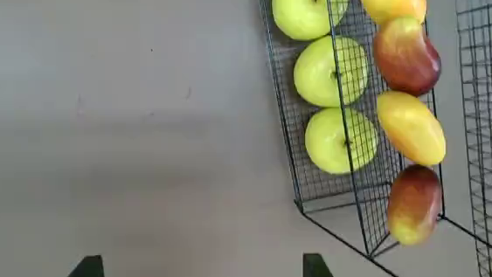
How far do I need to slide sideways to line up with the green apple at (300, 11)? 11.5 cm right, roughly.
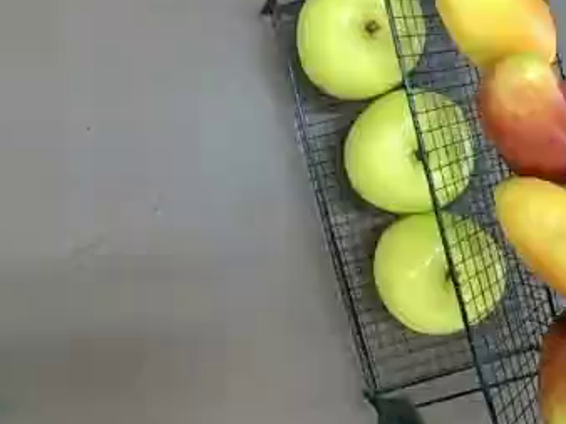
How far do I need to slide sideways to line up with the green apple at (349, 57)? 10.7 cm right, roughly.
